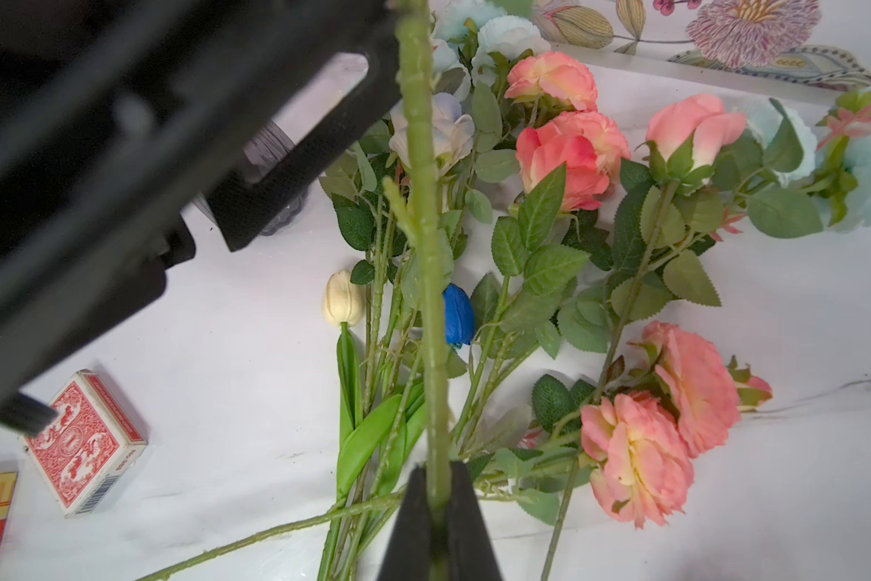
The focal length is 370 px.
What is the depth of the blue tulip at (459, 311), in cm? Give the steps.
Real size ≈ 4.1 cm
Edges: (458, 287), (461, 344)
Size in pixels = √((461 - 458)² + (344 - 287)²) = 57 px
Depth = focal length · real size / size in pixels = 370 · 4.1 / 57 = 26.6 cm
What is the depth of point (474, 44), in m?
0.343
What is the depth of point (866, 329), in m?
0.265
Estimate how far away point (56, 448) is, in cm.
31.1
